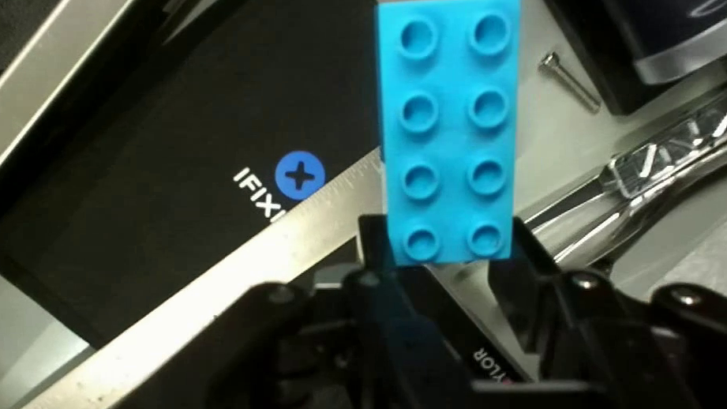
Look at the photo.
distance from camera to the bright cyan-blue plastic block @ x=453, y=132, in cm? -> 14.2
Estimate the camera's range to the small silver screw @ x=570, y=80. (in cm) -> 26.1
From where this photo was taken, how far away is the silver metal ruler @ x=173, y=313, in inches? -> 10.5
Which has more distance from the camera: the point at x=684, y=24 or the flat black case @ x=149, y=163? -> flat black case @ x=149, y=163
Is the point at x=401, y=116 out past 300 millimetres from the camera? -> nope
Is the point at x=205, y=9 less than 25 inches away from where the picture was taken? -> yep
